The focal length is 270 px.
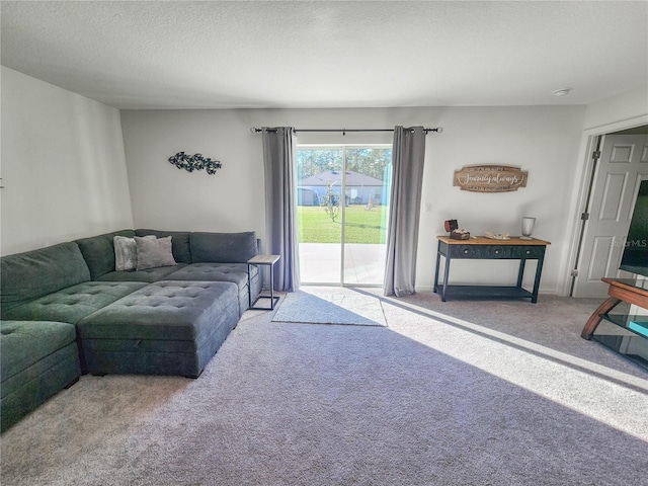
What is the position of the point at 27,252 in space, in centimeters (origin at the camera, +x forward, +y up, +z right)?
(235, -8, -260)

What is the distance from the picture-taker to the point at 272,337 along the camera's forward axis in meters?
2.62

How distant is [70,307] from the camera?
2.12 meters

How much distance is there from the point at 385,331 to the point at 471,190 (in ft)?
7.28

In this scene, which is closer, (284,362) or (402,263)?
(284,362)

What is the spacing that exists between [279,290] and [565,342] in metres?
3.16

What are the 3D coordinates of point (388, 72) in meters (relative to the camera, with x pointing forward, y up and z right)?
(2.37, 1.51, 0.57)

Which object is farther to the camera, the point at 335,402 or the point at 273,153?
the point at 273,153

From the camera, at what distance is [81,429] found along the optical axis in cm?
158

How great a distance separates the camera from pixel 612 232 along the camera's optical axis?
3412 mm

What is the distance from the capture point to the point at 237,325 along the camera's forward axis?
2.84 m

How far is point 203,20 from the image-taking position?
1662 mm

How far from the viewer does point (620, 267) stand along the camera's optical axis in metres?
2.50

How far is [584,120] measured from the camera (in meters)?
3.30

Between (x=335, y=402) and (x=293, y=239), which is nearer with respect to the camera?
(x=335, y=402)

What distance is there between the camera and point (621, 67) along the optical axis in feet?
7.32

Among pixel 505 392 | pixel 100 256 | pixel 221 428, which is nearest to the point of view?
pixel 221 428

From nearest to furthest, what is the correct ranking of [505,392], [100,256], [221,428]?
[221,428], [505,392], [100,256]

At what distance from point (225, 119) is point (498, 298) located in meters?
4.29

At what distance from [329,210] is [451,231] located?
64.0 inches

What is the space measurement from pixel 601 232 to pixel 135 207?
247 inches

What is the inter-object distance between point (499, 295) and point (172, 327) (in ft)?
11.9

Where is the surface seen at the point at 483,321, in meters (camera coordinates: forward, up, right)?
(2.93, -0.86, 1.75)
